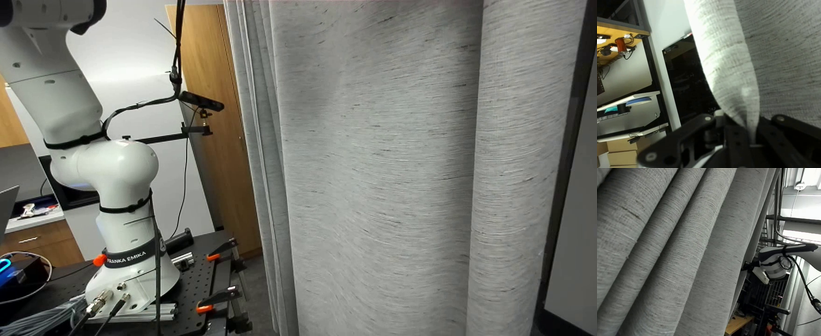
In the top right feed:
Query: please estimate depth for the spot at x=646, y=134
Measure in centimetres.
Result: 151.2 cm
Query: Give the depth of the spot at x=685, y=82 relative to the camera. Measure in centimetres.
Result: 170.2 cm
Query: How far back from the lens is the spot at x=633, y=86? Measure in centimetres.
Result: 210.8 cm
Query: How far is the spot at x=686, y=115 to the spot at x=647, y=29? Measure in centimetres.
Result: 110.9 cm
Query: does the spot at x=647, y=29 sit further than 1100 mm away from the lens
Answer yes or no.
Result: yes
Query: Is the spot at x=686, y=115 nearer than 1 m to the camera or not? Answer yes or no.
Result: no
